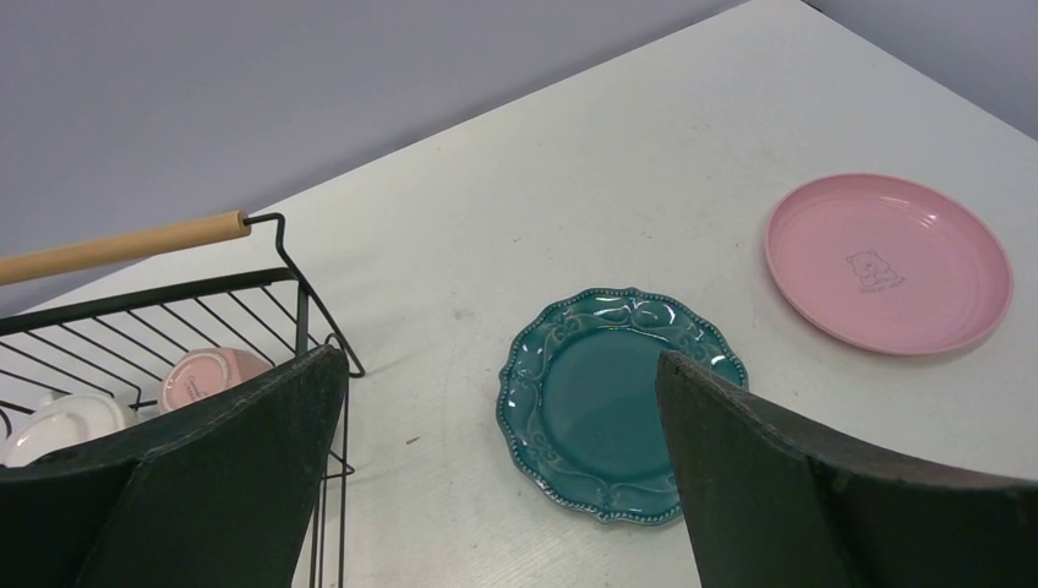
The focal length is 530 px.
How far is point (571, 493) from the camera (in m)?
0.40
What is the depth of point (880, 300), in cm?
47.0
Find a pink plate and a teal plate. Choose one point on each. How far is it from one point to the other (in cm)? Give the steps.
Pink plate: pixel (886, 260), depth ≈ 49.0 cm
Teal plate: pixel (618, 406), depth ≈ 44.6 cm
Difference in the image plane ≈ 28.9 cm
Depth difference = 49.0 − 44.6 = 4.4 cm
Distance = √(difference in the image plane² + depth difference²) = √(28.9² + 4.4²) = 29.2 cm
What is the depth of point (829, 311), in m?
0.47
